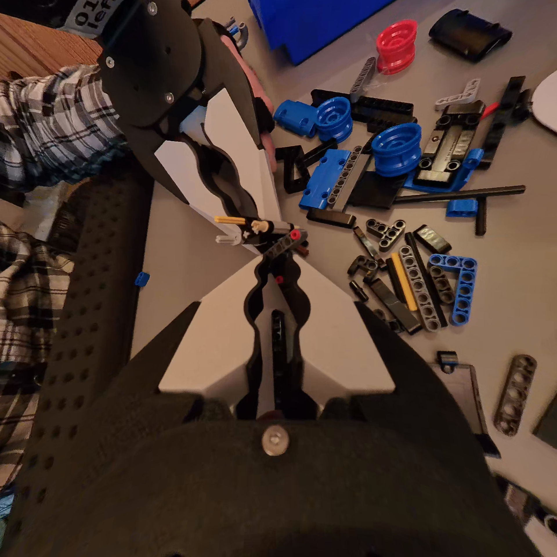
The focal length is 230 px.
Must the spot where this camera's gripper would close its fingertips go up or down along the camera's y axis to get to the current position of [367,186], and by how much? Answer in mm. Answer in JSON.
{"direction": "up", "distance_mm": 55}

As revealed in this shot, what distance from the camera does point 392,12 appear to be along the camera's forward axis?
0.764 feet

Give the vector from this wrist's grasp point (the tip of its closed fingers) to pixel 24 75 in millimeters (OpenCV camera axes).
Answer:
(-479, -368, 288)

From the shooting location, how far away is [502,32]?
167 millimetres

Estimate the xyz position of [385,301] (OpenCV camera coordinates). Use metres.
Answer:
(0.066, 0.014, 0.144)

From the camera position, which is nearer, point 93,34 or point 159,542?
point 159,542

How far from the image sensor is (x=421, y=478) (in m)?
0.04

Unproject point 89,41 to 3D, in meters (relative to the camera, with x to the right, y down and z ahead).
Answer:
(-0.411, -0.515, 0.507)

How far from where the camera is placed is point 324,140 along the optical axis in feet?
0.69

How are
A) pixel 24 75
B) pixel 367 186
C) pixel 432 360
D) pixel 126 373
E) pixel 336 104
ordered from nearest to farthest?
1. pixel 126 373
2. pixel 432 360
3. pixel 367 186
4. pixel 336 104
5. pixel 24 75

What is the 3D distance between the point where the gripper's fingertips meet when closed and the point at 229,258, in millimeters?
78

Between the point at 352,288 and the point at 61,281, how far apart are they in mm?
370

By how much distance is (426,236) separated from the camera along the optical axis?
147 mm

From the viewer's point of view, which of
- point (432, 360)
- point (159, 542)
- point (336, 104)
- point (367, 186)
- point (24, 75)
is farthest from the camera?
point (24, 75)

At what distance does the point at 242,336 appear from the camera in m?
0.08

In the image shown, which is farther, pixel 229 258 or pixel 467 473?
pixel 229 258

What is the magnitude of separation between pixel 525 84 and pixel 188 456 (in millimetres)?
275

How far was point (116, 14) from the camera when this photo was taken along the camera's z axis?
0.13 metres

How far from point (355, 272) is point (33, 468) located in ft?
1.02

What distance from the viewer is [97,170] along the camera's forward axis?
318 millimetres

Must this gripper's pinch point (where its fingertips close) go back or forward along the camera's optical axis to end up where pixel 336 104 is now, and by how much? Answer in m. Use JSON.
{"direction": "forward", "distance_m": 0.050}

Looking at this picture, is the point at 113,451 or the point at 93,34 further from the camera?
the point at 93,34

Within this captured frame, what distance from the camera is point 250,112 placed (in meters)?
0.14

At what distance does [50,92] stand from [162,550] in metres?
0.40

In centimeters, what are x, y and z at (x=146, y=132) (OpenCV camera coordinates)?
(-9.1, -10.1, 16.1)

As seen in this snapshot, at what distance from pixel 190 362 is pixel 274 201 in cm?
12.5

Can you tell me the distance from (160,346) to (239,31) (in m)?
0.32
